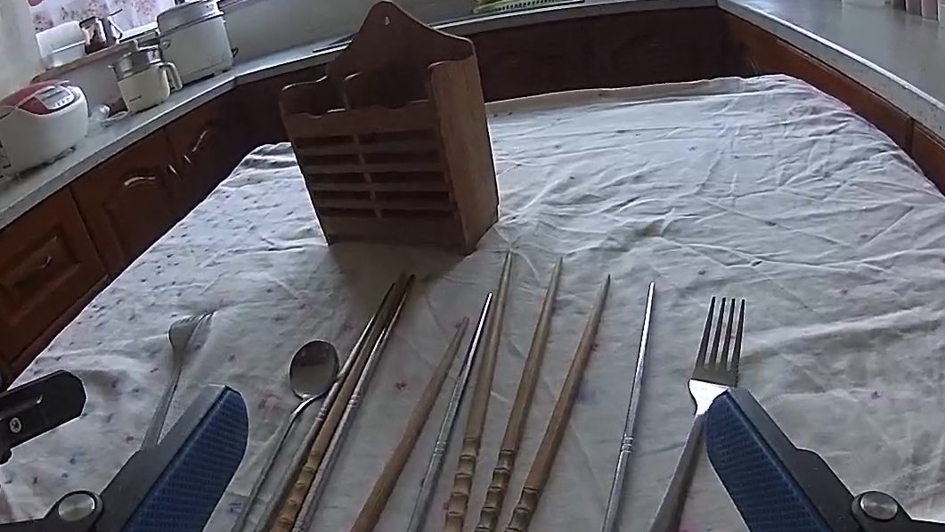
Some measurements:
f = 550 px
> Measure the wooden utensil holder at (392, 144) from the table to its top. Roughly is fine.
153 mm
